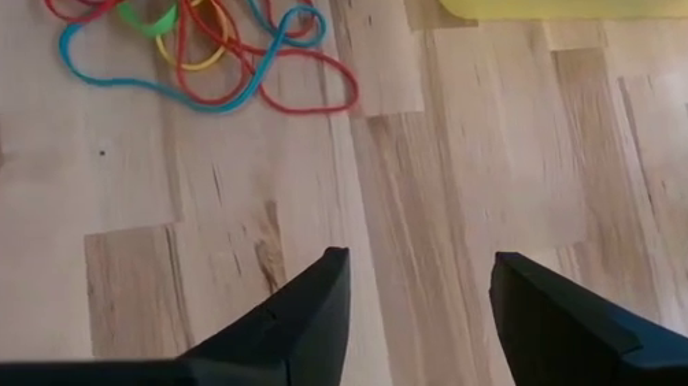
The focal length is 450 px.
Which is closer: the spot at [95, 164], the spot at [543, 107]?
The spot at [95, 164]
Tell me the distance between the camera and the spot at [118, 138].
About 22.1 centimetres
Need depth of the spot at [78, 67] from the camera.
About 22.5 centimetres
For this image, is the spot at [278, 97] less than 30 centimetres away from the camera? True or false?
True
